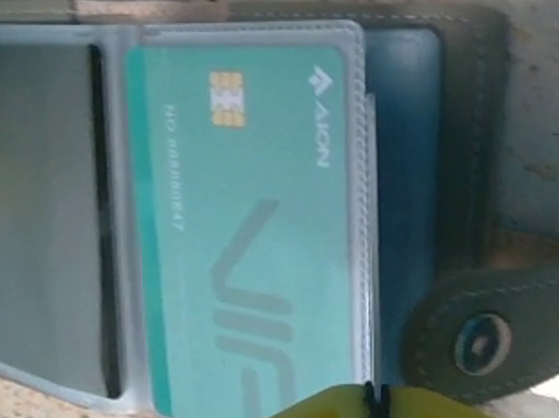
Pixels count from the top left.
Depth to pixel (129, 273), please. Looking through the camera, pixel (129, 273) is about 16.9 centimetres away.
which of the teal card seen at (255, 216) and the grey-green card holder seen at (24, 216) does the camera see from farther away Of the teal card seen at (255, 216) and the grey-green card holder seen at (24, 216), the more remote from the camera is the grey-green card holder.
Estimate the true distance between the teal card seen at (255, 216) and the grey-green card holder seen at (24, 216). Measured point to point, the teal card seen at (255, 216) and the grey-green card holder seen at (24, 216) are 7.5 centimetres apart.
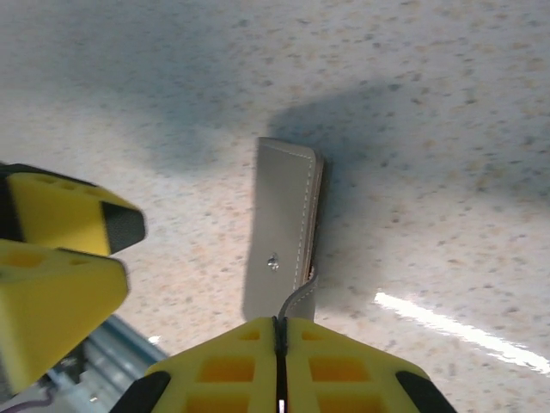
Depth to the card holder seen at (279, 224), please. Looking through the camera, the card holder seen at (279, 224) is about 17.9 centimetres away.
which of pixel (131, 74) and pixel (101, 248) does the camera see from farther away Of pixel (131, 74) and pixel (101, 248), the more remote from the camera is pixel (131, 74).
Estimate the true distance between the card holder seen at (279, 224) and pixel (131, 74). Measured point to point, the card holder seen at (279, 224) and pixel (131, 74) are 17.5 centimetres apart.
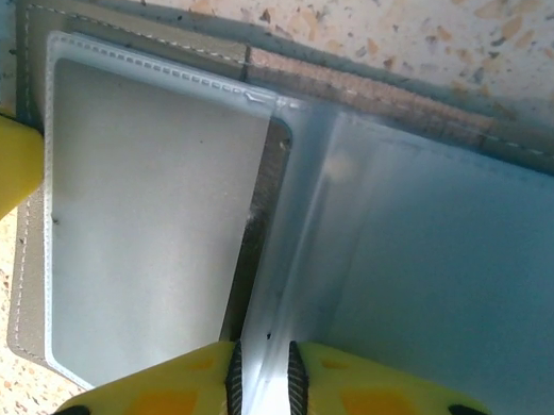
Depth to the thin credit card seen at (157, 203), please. Looking through the camera, the thin credit card seen at (157, 203) is about 9.0 centimetres away.
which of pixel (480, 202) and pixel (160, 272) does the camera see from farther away Of pixel (480, 202) and pixel (160, 272), the more remote from the camera is pixel (160, 272).
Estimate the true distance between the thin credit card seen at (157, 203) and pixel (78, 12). Measured point to point, the thin credit card seen at (157, 203) and pixel (78, 12) are 4.6 centimetres apart.
